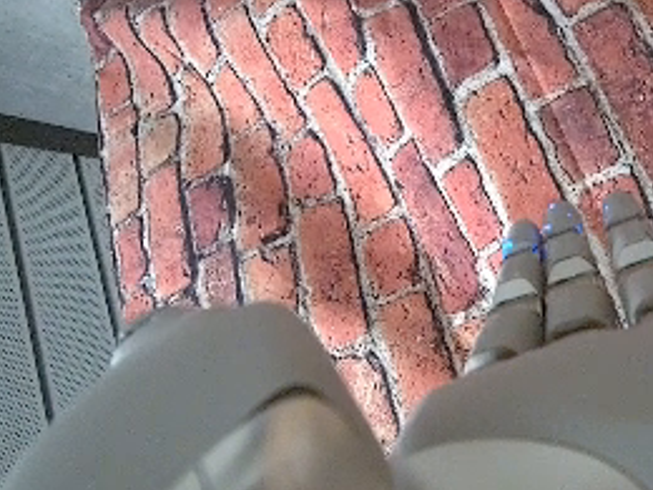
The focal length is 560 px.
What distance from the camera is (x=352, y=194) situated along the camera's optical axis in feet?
2.34

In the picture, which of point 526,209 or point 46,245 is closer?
point 526,209

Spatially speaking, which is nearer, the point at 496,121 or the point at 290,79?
the point at 496,121

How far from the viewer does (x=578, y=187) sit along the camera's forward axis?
49.6 cm

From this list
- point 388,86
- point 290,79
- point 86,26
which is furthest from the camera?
point 86,26

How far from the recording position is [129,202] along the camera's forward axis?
2.919 feet

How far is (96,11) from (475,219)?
77.4 centimetres

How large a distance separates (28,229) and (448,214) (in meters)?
1.30

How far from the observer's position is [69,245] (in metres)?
1.67

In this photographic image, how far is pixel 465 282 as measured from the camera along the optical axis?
1.969 ft

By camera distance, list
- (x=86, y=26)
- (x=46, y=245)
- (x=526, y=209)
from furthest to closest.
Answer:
(x=46, y=245) > (x=86, y=26) > (x=526, y=209)

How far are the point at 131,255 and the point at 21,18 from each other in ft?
2.79

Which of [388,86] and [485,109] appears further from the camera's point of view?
[388,86]

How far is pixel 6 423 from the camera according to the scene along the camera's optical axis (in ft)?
4.65

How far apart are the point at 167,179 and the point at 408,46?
0.40m

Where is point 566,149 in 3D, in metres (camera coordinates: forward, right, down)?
(0.505, 0.234, -0.086)

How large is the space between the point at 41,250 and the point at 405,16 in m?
1.26

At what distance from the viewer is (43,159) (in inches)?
67.99

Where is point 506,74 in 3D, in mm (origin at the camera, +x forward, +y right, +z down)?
(549, 186, -164)

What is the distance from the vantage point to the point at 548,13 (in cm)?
53.7

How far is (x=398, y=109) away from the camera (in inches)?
24.66

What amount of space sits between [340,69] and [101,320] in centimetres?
115.4

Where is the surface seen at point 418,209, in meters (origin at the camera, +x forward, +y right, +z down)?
(0.648, 0.109, -0.038)
